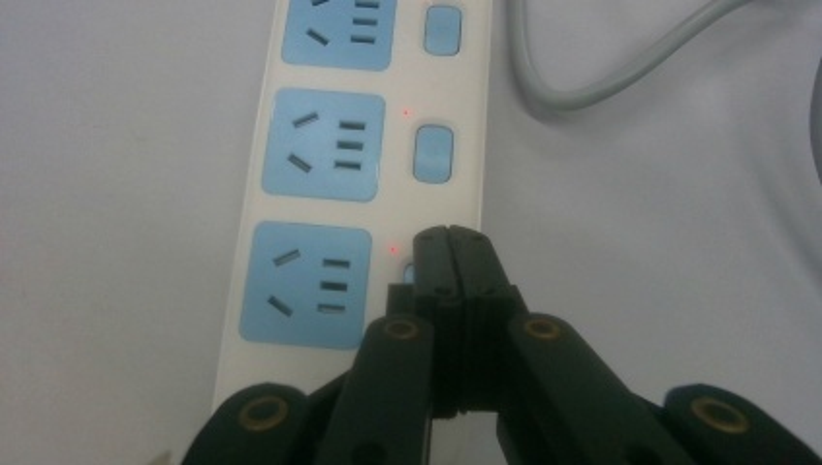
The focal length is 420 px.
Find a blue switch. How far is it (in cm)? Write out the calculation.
Position in the image: (435, 136)
Opposite edges: (432, 183), (436, 127)
Size in the image = sqrt((436 - 432)^2 + (183 - 127)^2) = 56 px
Physical size: about 1.8 cm
Distance = focal length * physical size / size in the image = 420 * 1.8 / 56 = 13.5 cm
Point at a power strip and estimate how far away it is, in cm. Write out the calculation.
Position in the image: (369, 146)
Opposite edges: (246, 185), (478, 221)
Size in the image = sqrt((478 - 246)^2 + (221 - 185)^2) = 235 px
Physical size: about 6.9 cm
Distance = focal length * physical size / size in the image = 420 * 6.9 / 235 = 12.3 cm
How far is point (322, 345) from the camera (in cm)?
11.6
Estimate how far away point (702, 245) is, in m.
0.153
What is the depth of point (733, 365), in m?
0.146
